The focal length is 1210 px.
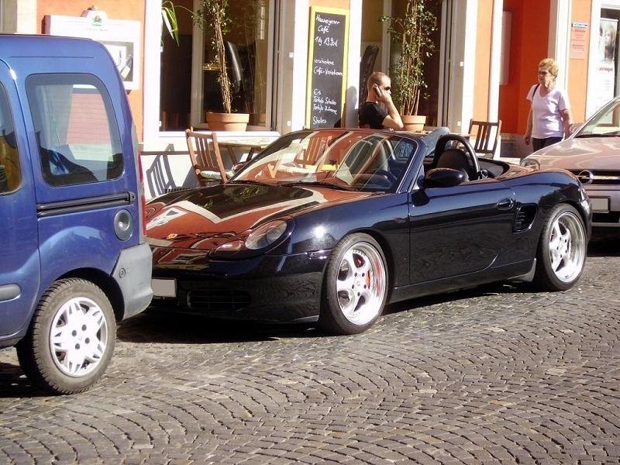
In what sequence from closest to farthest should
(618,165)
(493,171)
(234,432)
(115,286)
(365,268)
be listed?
(234,432), (115,286), (365,268), (493,171), (618,165)

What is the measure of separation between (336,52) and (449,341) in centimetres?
975

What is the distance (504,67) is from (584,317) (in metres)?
13.7

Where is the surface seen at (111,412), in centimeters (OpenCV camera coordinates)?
(-92, 84, 562)

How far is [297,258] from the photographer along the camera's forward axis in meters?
7.20

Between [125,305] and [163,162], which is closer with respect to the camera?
[125,305]

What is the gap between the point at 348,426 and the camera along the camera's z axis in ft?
17.7

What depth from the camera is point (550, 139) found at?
592 inches

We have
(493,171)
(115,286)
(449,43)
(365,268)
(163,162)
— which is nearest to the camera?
(115,286)

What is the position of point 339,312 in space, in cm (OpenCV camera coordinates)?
(18, 49, 740)

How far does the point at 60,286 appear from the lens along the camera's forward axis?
19.2 ft

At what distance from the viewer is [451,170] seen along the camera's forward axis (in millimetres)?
8242

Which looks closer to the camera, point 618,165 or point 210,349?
point 210,349

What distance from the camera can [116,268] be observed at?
6.19 meters

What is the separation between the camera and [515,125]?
21.3 metres

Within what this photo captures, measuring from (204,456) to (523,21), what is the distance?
17.4 meters

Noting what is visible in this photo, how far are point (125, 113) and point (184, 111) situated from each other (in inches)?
374

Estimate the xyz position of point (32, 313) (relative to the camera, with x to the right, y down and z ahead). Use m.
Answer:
(-1.31, 0.38, 5.70)

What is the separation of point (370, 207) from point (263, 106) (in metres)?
8.83

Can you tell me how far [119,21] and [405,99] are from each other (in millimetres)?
5742

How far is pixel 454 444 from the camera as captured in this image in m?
5.14

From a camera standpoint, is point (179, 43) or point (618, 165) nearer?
point (618, 165)

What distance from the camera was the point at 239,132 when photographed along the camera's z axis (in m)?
15.8
